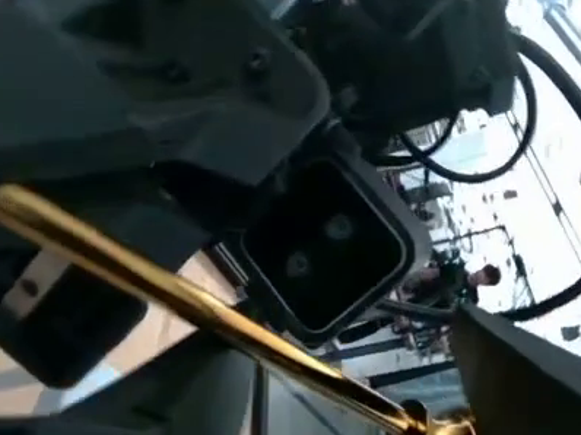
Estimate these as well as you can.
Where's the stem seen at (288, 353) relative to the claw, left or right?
left
